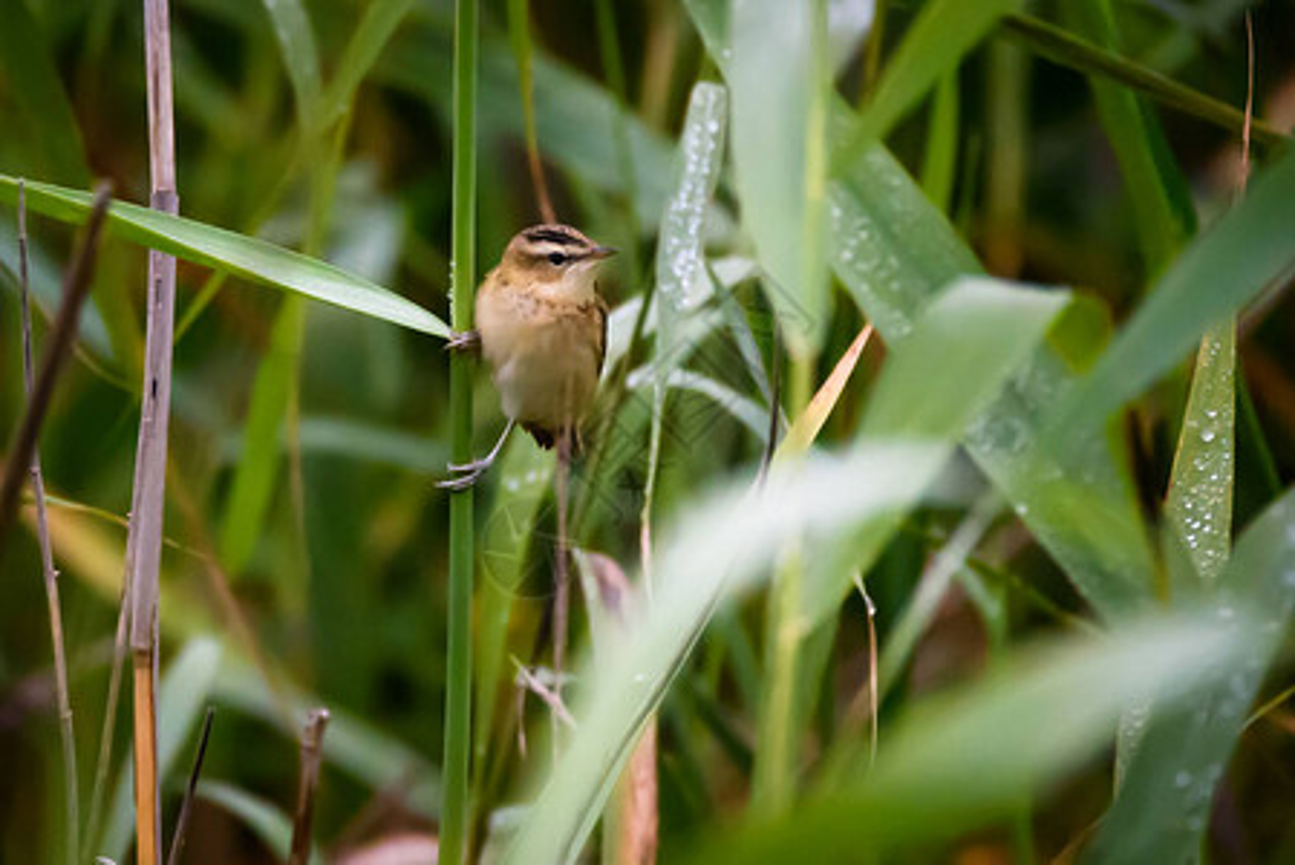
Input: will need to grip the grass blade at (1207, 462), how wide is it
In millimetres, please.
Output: 16 mm
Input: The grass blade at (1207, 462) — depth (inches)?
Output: 23.8 in
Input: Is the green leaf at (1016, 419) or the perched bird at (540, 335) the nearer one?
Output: the green leaf
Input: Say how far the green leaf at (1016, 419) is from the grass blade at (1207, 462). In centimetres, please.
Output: 5.5 cm
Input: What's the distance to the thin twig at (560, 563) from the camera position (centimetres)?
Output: 67.0 cm
